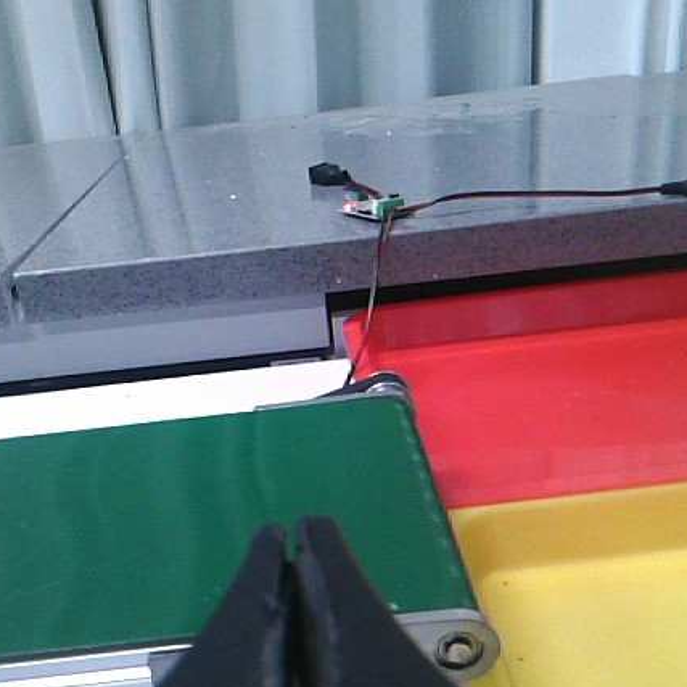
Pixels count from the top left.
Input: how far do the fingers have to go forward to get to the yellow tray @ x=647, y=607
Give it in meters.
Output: Something like 0.187 meters.
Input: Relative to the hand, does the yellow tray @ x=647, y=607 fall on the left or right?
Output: I'm going with right.
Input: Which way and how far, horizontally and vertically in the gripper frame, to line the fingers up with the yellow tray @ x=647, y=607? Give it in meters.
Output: It's 0.150 meters to the right and 0.145 meters down.
